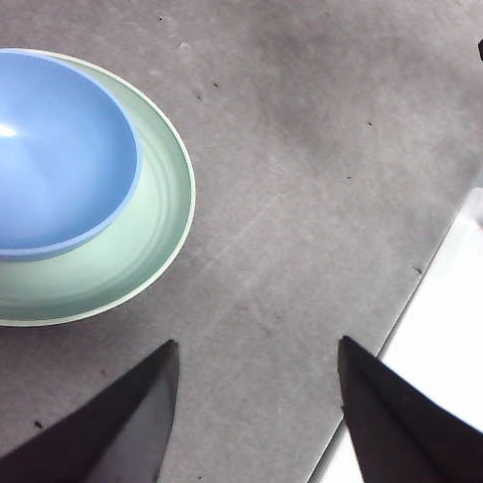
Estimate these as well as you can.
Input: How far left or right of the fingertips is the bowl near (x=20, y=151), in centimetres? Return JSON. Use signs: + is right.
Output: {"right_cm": -15.0}
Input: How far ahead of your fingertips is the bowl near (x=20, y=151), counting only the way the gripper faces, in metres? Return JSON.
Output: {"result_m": 0.184}
